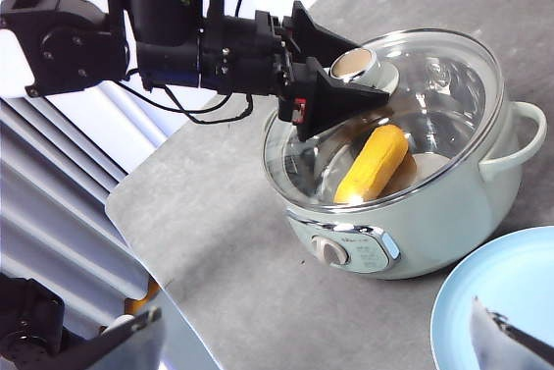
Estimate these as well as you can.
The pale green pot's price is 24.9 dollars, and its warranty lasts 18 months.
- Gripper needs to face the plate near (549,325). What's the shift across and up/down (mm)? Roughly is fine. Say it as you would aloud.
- right one hundred ninety-three millimetres, down one hundred thirty-five millimetres
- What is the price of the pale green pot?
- The pale green pot's price is 24.9 dollars.
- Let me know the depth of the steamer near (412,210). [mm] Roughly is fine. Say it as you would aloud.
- three hundred sixty-one millimetres
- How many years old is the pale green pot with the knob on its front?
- The photo doesn't show the pot's age, so I can't tell.
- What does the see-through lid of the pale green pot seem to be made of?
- The lid seems to be made of glass.
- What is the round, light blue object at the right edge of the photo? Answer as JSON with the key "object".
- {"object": "plate"}
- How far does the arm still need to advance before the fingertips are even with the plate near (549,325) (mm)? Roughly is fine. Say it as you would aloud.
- two hundred six millimetres
